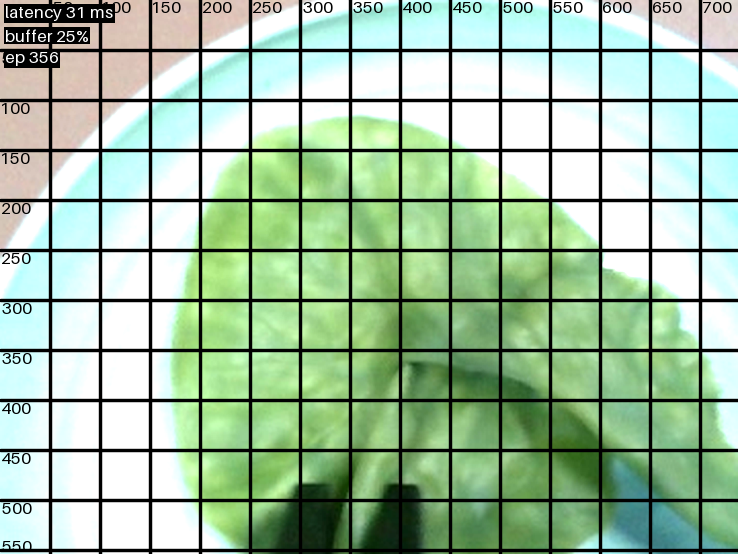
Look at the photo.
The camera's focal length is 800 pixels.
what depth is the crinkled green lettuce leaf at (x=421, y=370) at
16.4cm
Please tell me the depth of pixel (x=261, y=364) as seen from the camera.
16.0cm
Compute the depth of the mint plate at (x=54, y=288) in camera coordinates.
16.0cm
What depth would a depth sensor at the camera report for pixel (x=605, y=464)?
16.0cm
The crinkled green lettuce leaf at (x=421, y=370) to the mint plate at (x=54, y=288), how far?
7.5cm
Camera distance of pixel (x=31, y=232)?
15.6cm
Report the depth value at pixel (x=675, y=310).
16.3cm
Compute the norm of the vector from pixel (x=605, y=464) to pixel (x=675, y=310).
3.5cm
